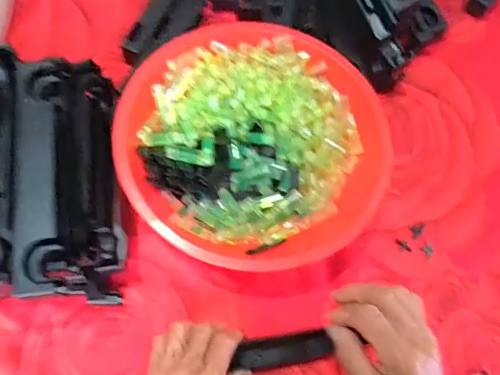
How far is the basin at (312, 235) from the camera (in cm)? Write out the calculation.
Opposite edges: (112, 146), (392, 146)
Real size ≈ 27.8 cm
Size in the image = 392 - 112 = 280 px
Focal length ≈ 430 px
Depth = focal length * real size / size in the image = 430 * 27.8 / 280 = 42.7 cm
